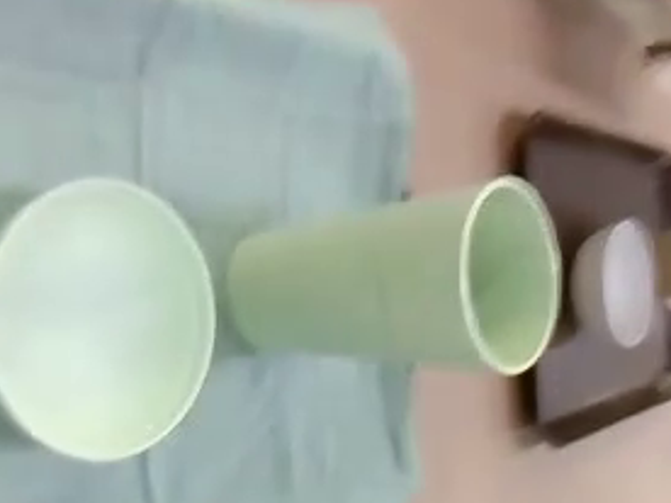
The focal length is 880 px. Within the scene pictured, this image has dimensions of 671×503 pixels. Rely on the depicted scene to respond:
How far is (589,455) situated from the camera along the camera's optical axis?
831 mm

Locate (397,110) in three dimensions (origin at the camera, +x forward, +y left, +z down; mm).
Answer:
(579, -40, -94)

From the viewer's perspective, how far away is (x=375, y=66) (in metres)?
0.562

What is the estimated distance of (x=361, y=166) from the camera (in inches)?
22.30

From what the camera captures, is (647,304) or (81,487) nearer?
(81,487)

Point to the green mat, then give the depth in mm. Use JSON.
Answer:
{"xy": [10, 110], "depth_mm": 396}

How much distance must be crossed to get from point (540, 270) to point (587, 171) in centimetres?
43.1

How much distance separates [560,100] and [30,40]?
55.4cm

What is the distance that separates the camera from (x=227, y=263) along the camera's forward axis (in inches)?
19.08

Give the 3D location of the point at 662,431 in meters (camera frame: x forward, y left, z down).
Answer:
(0.989, -0.390, 0.214)

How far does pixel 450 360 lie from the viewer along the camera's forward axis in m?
0.392

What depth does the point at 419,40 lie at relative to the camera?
65.8 centimetres

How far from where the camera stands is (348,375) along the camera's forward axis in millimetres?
558

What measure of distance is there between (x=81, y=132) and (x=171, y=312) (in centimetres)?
10.4

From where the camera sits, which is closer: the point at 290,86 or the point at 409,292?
the point at 409,292

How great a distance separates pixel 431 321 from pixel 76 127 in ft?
0.659

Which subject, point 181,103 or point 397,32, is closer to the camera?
point 181,103

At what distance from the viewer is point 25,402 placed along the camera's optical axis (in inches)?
14.17
